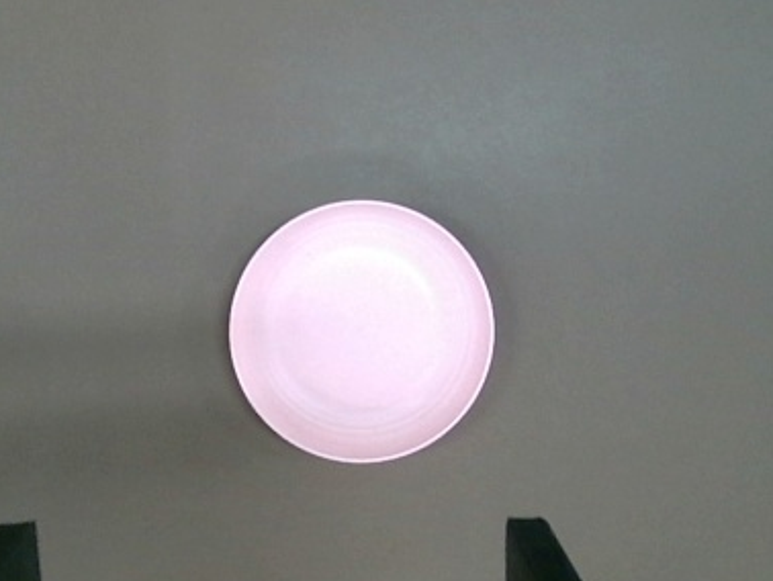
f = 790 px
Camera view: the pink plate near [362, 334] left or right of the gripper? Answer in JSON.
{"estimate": "right"}

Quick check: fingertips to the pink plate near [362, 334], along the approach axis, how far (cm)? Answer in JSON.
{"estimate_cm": 43.4}

